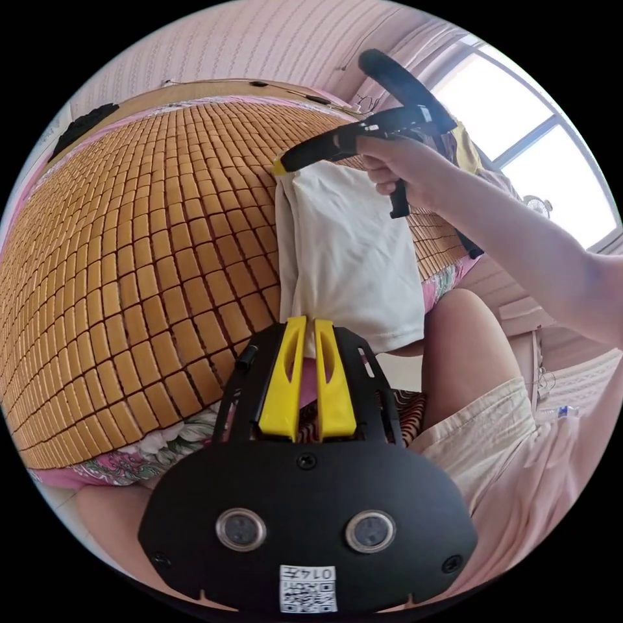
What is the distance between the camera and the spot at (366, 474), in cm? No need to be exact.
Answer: Roughly 4 centimetres.
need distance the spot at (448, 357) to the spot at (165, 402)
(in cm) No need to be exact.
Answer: Roughly 42 centimetres.
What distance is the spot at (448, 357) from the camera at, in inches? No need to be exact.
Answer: Roughly 11 inches.
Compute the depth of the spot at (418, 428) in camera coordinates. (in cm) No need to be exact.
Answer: Roughly 24 centimetres.
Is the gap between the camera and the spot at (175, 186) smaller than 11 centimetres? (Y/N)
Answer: N.
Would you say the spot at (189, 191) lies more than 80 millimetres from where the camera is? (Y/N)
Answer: Y.
